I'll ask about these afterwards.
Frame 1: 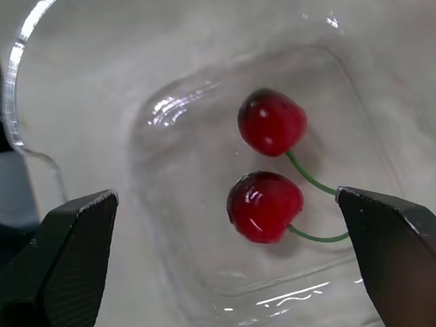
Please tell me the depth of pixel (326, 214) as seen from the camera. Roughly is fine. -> 15 cm.
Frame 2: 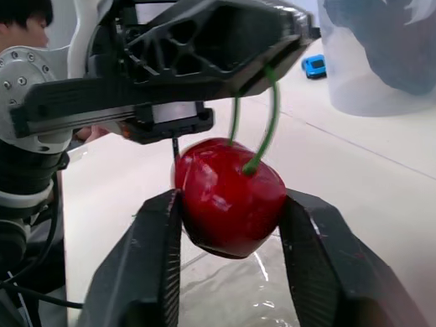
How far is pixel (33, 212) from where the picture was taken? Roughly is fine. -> 26 cm.
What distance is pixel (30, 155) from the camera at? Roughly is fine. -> 22 cm.
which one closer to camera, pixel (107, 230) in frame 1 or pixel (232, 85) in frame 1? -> Pixel (107, 230) in frame 1.
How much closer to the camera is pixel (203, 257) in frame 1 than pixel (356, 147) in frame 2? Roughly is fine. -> 25 cm.
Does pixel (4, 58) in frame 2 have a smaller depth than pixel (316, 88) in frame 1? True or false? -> False.
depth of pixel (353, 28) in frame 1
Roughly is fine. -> 16 cm.
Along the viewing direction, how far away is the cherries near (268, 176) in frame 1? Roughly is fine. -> 15 cm.
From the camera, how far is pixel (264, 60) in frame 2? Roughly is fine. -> 7 cm.
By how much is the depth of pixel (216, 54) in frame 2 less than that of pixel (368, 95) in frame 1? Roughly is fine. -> 8 cm.
